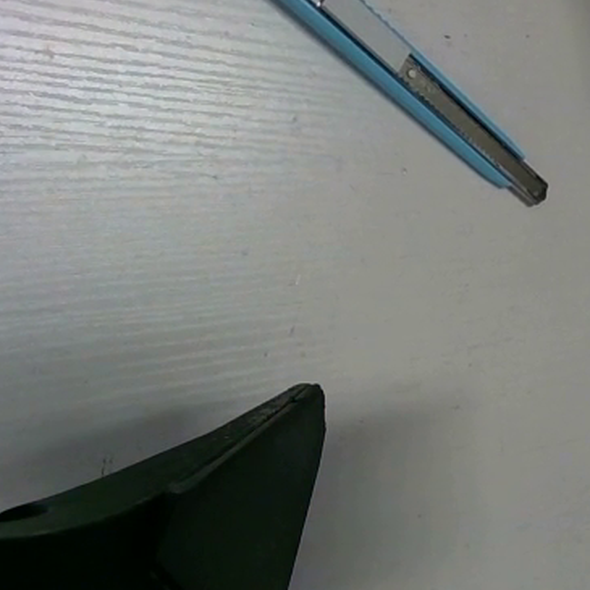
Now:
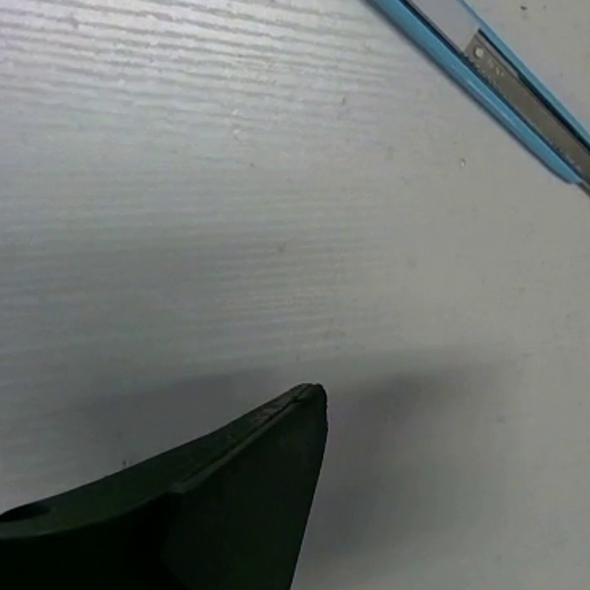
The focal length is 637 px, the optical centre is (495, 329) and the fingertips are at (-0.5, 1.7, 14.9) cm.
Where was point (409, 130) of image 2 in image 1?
[355, 143]
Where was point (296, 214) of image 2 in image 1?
[257, 221]
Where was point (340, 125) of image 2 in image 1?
[293, 140]
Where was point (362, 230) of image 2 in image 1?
[319, 235]
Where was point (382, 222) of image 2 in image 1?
[336, 227]
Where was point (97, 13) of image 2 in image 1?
[71, 45]
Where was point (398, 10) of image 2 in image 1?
[338, 39]
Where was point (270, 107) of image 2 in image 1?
[229, 125]
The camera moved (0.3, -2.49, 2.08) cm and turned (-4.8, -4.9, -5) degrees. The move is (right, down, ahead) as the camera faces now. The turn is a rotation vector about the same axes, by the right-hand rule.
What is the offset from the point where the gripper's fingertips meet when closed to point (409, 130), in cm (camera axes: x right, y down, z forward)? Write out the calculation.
Match in image 1: (355, 143)
Lens distortion: small
Without the rotation = (355, 143) rotated by (4.8, 4.9, 5) degrees = (427, 77)
Parallax in y = 77 - 130 = -53 px
Pixels from centre = 77 - 329 = -252 px
Depth = (focal length * move down - pixels from centre * move ahead) / parallax = (637 * (-2.49) - (-252) * 2.08) / (-53) = (-1586.13 - (-524.16)) / (-53) = -1061.97 / (-53) = 20.0 cm
Right of the camera = (x - centre x) * depth / focal length = (409 - 495) * 20.0 / 637 = -2.7 cm
Down from the camera = (y - centre y) * depth / focal length = (130 - 329) * 20.0 / 637 = -6.2 cm
Offset = (right, down, depth) - fingertips = (-2.7, -6.2, 20.0) - (-0.5, 1.7, 14.9) = (-2.2, -7.9, 5.1) cm
Between the fingers? no
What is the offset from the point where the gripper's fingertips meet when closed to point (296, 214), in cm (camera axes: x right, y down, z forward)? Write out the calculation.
Match in image 1: (257, 221)
Lens distortion: small
Without the rotation = (257, 221) rotated by (4.8, 4.9, 5) degrees = (326, 151)
Parallax in y = 151 - 214 = -63 px
Pixels from centre = 151 - 329 = -178 px
Depth = (focal length * move down - pixels from centre * move ahead) / parallax = (637 * (-2.49) - (-178) * 2.08) / (-63) = (-1586.13 - (-370.24)) / (-63) = -1215.89 / (-63) = 19.3 cm
Right of the camera = (x - centre x) * depth / focal length = (296 - 495) * 19.3 / 637 = -6.0 cm
Down from the camera = (y - centre y) * depth / focal length = (214 - 329) * 19.3 / 637 = -3.5 cm
Offset = (right, down, depth) - fingertips = (-6.0, -3.5, 19.3) - (-0.5, 1.7, 14.9) = (-5.5, -5.2, 4.4) cm
Between the fingers? no
